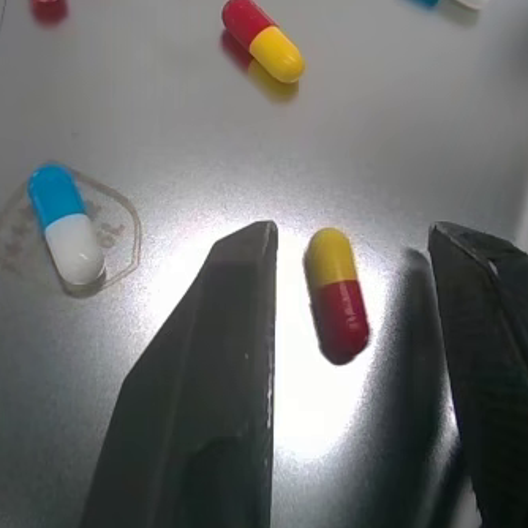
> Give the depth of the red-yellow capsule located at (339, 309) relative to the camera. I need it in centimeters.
9.7
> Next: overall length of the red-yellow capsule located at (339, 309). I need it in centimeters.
2.1
